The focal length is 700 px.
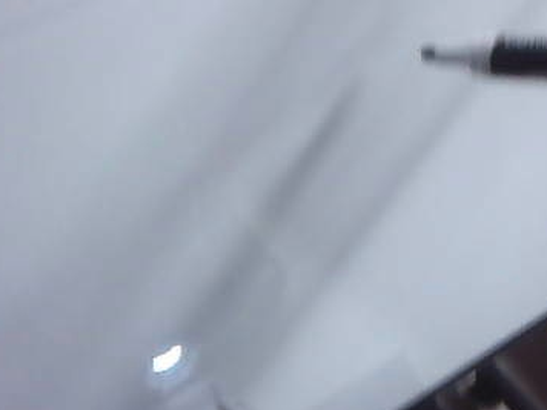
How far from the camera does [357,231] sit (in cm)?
34.5

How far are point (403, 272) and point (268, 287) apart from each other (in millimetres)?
93

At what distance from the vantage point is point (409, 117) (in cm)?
31.5

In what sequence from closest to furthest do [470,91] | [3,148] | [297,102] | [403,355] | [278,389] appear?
1. [3,148]
2. [297,102]
3. [470,91]
4. [278,389]
5. [403,355]

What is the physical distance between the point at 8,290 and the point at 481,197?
24.8 centimetres

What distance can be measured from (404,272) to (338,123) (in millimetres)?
129

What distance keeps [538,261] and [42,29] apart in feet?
1.223

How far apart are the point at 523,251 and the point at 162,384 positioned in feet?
0.819

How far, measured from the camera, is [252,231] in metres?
0.307

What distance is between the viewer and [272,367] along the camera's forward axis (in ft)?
1.236

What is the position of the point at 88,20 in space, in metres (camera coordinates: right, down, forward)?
(-0.056, -0.056, 0.217)

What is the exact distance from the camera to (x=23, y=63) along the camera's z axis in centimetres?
21.6

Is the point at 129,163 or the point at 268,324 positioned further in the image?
the point at 268,324

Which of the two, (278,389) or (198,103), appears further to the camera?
(278,389)

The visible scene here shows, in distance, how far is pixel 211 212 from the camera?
0.943 ft

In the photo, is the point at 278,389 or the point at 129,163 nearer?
the point at 129,163

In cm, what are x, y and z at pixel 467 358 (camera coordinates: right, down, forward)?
(14.0, 11.1, 49.7)

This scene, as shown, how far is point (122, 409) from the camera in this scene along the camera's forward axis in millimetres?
332

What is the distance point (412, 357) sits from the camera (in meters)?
0.453

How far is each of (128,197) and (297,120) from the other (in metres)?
0.073

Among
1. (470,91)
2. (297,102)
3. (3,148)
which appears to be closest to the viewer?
(3,148)

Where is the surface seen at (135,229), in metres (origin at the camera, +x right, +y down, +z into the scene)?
(-0.052, 0.009, 0.273)

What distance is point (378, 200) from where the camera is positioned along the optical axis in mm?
339
